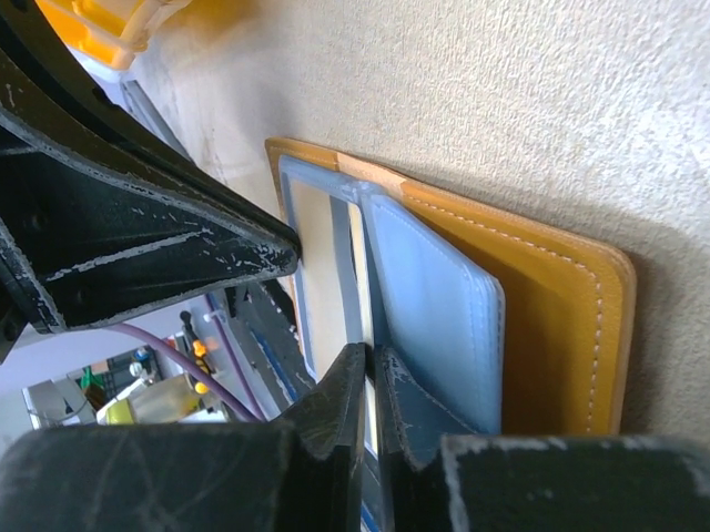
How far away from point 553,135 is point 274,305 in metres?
0.226

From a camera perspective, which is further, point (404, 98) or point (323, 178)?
point (323, 178)

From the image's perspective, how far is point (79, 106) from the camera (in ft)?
0.479

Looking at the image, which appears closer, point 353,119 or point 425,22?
point 425,22

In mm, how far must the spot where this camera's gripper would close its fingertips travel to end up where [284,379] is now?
182

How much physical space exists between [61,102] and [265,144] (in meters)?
0.077

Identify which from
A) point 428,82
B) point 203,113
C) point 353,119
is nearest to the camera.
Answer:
point 428,82

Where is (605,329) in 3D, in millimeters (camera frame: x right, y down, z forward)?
(39, 10, 73)

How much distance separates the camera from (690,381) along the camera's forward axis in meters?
0.069

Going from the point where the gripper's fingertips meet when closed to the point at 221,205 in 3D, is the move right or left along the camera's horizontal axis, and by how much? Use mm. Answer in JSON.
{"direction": "left", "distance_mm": 50}

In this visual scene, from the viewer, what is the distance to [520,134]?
8.4cm

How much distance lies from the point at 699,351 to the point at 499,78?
55 mm

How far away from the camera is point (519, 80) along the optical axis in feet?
0.264

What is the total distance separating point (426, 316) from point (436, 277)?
13 millimetres

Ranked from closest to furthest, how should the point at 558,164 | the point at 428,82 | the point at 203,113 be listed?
1. the point at 558,164
2. the point at 428,82
3. the point at 203,113

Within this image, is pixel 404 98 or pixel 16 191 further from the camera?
pixel 16 191

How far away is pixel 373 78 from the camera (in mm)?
120

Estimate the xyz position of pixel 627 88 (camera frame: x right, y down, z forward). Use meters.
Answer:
(0.038, -0.025, 0.064)

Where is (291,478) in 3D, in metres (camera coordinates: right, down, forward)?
(-0.005, 0.016, 0.035)

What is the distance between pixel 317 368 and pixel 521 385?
0.404 feet

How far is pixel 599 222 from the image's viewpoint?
75mm

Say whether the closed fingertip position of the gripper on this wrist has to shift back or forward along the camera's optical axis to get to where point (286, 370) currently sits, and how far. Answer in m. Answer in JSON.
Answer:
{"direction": "forward", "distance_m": 0.161}

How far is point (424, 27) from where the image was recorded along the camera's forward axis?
0.098 m

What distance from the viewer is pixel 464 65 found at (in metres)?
0.091

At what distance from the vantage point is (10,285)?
14.9cm

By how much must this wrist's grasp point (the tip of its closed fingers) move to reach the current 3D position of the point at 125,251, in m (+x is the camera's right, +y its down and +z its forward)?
(-0.079, -0.033, 0.012)
